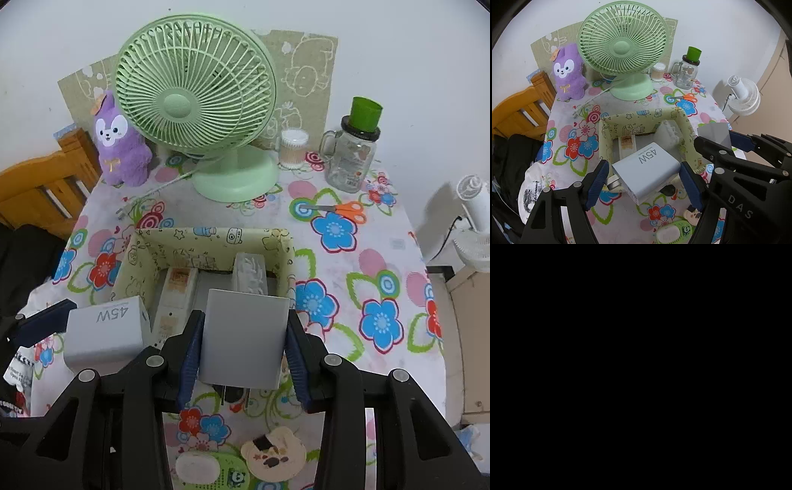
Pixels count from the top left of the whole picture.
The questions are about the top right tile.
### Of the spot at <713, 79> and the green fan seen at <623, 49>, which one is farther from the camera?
spot at <713, 79>

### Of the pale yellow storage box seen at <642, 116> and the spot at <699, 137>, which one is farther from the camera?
pale yellow storage box seen at <642, 116>

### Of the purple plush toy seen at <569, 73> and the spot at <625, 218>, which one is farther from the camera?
purple plush toy seen at <569, 73>

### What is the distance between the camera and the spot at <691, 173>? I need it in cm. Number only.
8.4

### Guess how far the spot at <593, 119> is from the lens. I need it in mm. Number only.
351

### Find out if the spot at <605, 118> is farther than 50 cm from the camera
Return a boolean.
false

